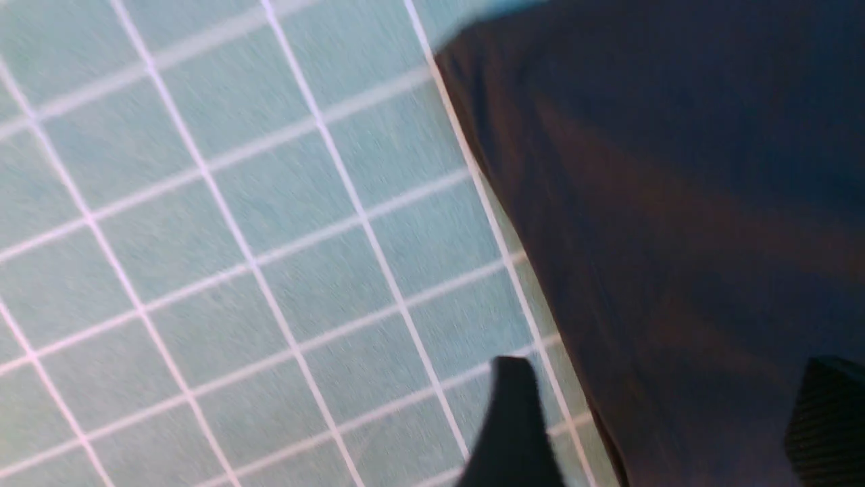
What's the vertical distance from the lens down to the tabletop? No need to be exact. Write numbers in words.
Twenty-four centimetres
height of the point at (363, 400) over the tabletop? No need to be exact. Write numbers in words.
Zero centimetres
